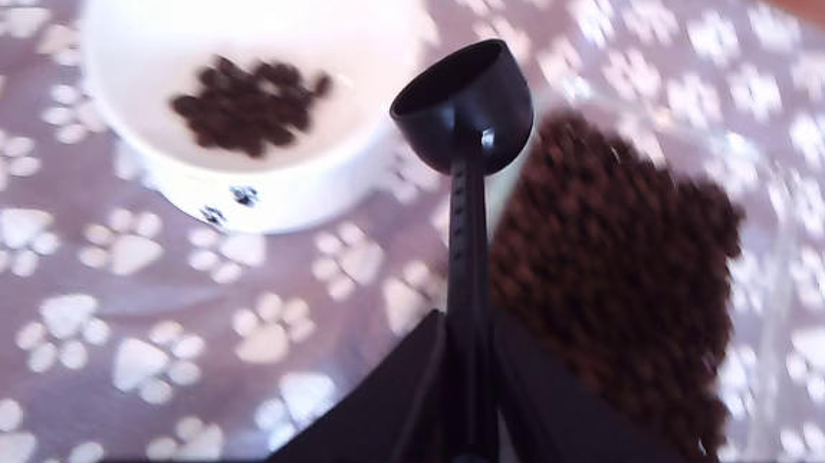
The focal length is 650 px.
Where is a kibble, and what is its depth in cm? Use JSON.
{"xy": [242, 111], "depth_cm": 27.2}
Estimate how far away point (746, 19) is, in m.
0.396
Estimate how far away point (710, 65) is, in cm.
37.4
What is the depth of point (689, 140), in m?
0.347
